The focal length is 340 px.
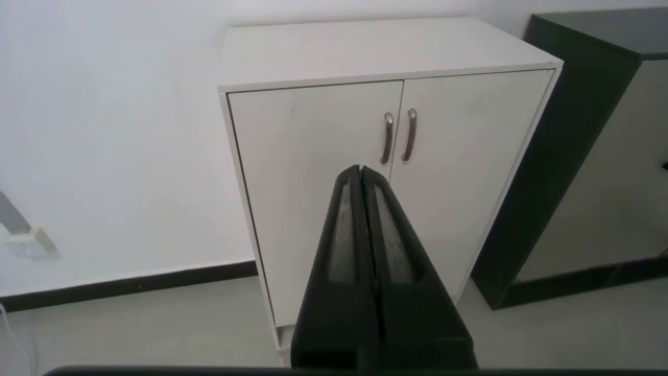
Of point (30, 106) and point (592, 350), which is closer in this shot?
point (30, 106)

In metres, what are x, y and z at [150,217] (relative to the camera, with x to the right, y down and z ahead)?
(-0.543, 0.074, 1.002)

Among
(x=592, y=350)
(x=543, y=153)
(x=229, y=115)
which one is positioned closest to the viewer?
(x=229, y=115)

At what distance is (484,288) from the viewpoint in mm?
1264

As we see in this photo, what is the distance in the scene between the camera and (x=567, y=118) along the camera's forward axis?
82.2cm

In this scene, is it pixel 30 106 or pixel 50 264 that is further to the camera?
pixel 50 264

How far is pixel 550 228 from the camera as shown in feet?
3.13

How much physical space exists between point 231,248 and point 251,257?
0.279 feet

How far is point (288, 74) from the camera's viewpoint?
0.53m

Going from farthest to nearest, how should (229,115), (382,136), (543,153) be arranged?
1. (543,153)
2. (382,136)
3. (229,115)

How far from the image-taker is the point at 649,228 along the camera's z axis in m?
1.07

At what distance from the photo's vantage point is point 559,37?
2.616 ft

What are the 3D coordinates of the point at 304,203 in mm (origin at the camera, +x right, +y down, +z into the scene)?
(-61, 21, 701)

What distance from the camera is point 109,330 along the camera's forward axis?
3.596 ft

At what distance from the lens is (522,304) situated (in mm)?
1252

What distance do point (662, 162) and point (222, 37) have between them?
1120 mm

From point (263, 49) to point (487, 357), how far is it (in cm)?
113.1

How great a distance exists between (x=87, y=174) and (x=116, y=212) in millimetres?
143

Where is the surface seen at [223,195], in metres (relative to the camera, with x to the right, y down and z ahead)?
(-0.326, 0.009, 1.005)

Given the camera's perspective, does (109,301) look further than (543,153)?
Yes

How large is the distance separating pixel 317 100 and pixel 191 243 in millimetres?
782

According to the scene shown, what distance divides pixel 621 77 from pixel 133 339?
4.858 feet

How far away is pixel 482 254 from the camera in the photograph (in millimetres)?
1233
